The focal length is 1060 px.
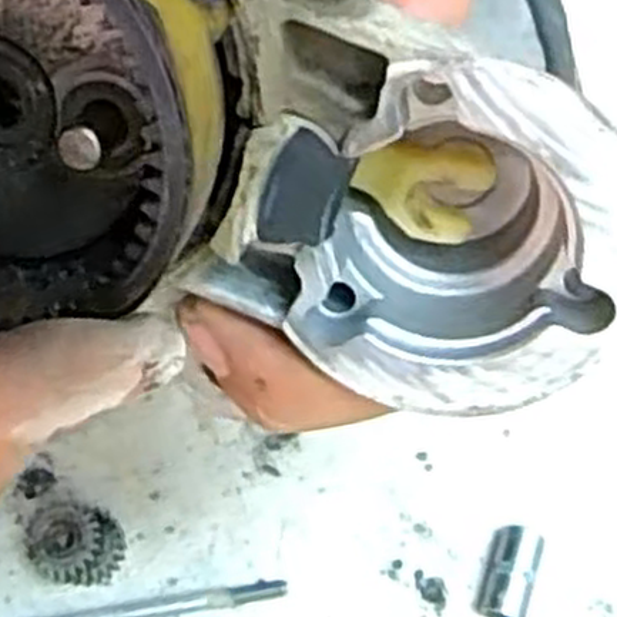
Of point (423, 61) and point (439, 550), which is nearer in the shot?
point (423, 61)

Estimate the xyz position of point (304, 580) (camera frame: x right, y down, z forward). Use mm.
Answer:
(-1, 76, 298)

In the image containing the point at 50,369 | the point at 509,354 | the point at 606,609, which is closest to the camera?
the point at 50,369

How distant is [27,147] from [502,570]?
20.4 centimetres

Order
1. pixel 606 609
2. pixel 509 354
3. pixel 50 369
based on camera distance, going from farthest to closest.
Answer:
pixel 606 609 > pixel 509 354 > pixel 50 369

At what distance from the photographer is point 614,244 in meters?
0.137

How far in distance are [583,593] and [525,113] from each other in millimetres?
205

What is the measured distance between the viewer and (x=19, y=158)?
136 millimetres

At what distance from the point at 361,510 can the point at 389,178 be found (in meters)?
0.173

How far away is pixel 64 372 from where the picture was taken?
120 millimetres

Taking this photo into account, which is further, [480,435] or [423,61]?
[480,435]

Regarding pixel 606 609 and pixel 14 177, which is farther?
pixel 606 609

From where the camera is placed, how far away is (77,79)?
0.128 metres

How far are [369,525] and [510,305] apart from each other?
0.160m

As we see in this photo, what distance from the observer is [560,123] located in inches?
5.19

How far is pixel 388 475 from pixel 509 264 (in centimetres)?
16.3

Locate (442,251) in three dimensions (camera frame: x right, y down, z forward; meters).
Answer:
(0.021, -0.009, 0.169)

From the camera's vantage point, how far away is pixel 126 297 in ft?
0.416

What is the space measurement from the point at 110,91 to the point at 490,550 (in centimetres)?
21.2

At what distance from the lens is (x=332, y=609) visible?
0.295 metres

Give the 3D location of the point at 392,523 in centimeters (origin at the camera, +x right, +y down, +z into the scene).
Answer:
(2.4, 6.2, 30.7)

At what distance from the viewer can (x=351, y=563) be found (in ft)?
0.988

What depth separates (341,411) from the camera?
0.520ft
